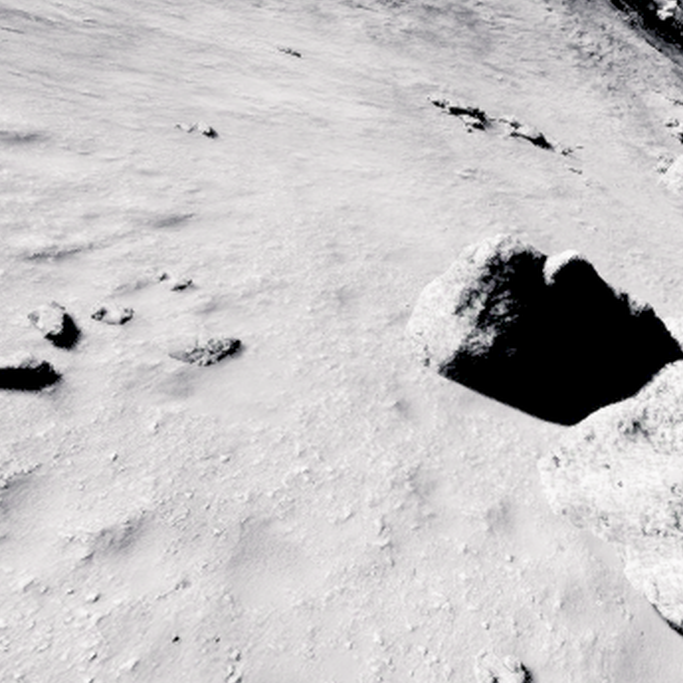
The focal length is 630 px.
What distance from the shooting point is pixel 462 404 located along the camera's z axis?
31.2ft

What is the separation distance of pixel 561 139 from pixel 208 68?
17.9 metres

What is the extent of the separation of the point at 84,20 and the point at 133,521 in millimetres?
16909

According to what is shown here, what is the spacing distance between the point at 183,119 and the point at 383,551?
12.3 metres

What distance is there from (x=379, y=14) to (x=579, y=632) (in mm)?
39708

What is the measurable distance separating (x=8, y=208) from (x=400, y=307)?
631 centimetres

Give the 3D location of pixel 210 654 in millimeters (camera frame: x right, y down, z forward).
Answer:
(-1052, 2661, 6024)

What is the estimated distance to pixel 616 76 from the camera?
178 feet

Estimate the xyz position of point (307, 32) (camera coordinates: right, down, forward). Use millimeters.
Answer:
(-1462, -14420, 29038)

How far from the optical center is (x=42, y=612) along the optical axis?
605cm

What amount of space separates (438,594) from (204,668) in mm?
2338

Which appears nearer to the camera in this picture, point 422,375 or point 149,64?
point 422,375

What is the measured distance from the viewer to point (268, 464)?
783cm

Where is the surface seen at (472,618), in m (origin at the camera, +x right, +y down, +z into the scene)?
(1.39, 2.84, 6.68)

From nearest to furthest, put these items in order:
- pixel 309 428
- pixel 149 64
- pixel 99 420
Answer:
pixel 99 420, pixel 309 428, pixel 149 64

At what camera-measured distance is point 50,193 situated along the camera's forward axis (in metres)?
11.4

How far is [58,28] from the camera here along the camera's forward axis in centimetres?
1749

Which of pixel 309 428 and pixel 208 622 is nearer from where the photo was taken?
pixel 208 622

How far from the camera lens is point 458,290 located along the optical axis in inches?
381

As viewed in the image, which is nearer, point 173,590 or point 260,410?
point 173,590

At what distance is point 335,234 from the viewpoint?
13.1 meters

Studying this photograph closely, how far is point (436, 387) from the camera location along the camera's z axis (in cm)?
974

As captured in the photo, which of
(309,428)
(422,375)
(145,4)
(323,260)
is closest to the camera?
(309,428)
